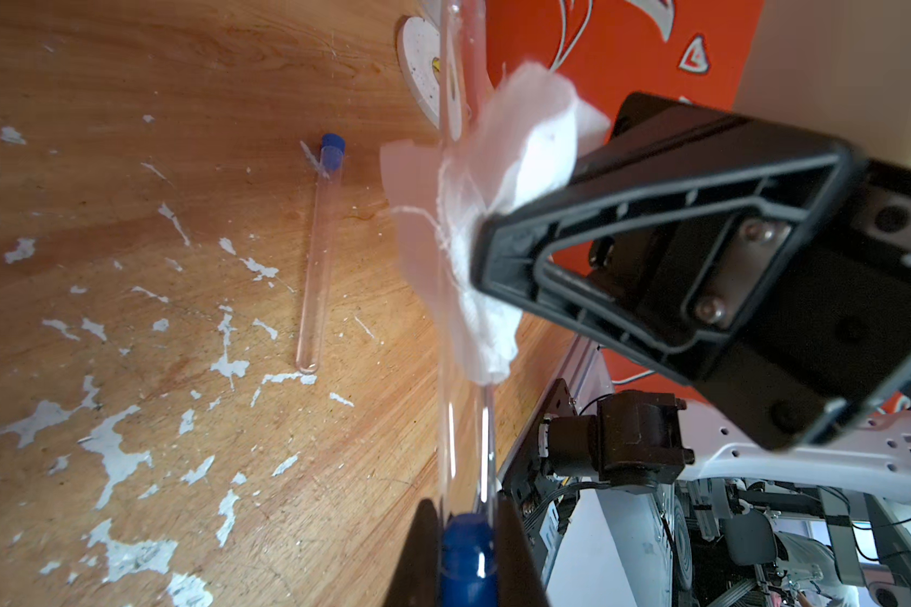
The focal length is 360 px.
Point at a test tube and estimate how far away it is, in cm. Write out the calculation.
Pixel: (333, 144)
Endpoints: (306, 373), (334, 134)
Size in the image = √((334 - 306)² + (373 - 134)²) = 241 px
True size ≈ 15.8 cm
Depth = focal length × true size / size in the image = 360 × 15.8 / 241 = 23.6 cm
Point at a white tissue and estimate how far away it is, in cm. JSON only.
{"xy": [513, 160], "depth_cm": 7.2}
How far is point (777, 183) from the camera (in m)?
0.088
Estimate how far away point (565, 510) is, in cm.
44.9
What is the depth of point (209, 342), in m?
0.184
